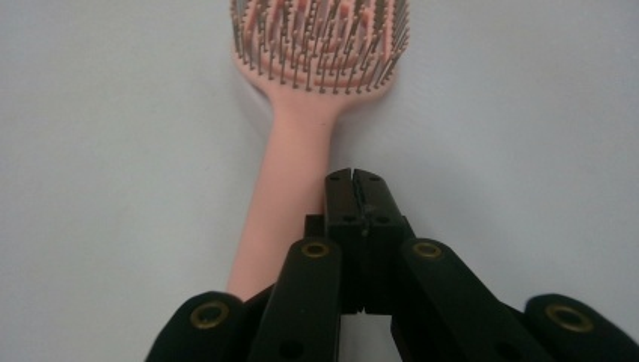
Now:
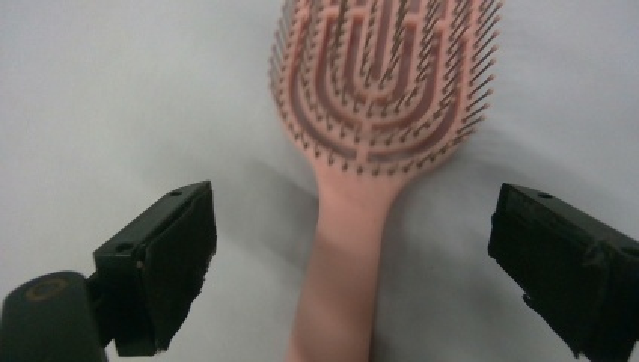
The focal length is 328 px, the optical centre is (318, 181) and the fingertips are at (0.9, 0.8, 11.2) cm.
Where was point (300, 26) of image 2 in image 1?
[256, 1]
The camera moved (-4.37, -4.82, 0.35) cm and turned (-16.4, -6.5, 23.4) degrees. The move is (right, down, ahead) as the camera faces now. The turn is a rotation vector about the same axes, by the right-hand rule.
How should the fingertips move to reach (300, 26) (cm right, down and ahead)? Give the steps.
In image 1: (256, 1)
Lens distortion: small
Corrected for the turn = (256, 1) rotated by (16.4, 6.5, -23.4) degrees = (185, -93)
Shift in y = -93 - 26 = -119 px
Pixels from centre = -93 - 181 = -274 px
Depth = (focal length · move down - pixels from centre · move ahead) / shift = (328 · (-4.82) - (-274) · 0.35) / (-119) = (-1580.96 - (-95.9)) / (-119) = -1485.06 / (-119) = 12.5 cm
Right of the camera = (x - centre x) · depth / focal length = (300 - 318) · 12.5 / 328 = -0.7 cm
Down from the camera = (y - centre y) · depth / focal length = (26 - 181) · 12.5 / 328 = -5.9 cm
From the fingertips = (right, down, depth) - fingertips = (-0.7, -5.9, 12.5) - (0.9, 0.8, 11.2) = (-1.6, -6.7, 1.3) cm
Between the fingers? no
